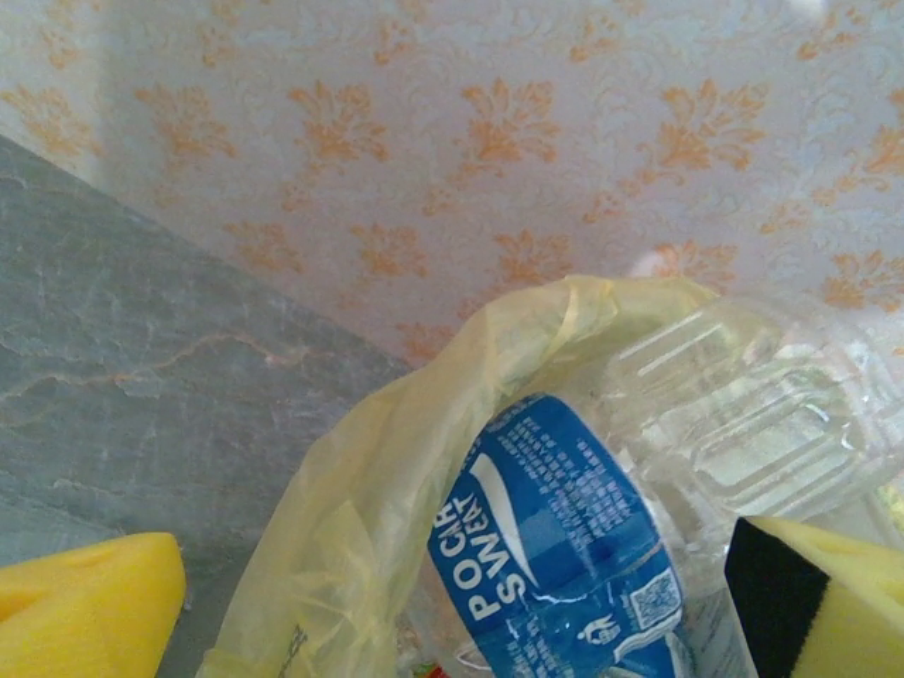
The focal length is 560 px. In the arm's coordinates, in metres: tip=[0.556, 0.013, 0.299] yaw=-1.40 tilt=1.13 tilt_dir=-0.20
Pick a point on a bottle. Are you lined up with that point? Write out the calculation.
Bottle: at (598, 497)
Spot straight below the gripper: (135, 635)
Gap right in the picture ≈ 0.042 m
Gap up in the picture ≈ 0.015 m
Picture right, in the arm's axes = (cos(yaw), sin(yaw)) = (cos(-1.40), sin(-1.40)) = (0.170, -0.985)
Picture up, in the arm's axes = (-sin(yaw), cos(yaw)) = (0.985, 0.170)
Move = gap right * picture right + gap up * picture up = 0.042 * (0.170, -0.985) + 0.015 * (0.985, 0.170) = (0.022, -0.039) m
New position = tip + move = (0.556, 0.013) + (0.022, -0.039) = (0.578, -0.026) m
Distance to move = sqrt(0.022^2 + (-0.039)^2) = 0.045 m
Lined up (within 0.02 m)? 0.045 >= 0.02, so no
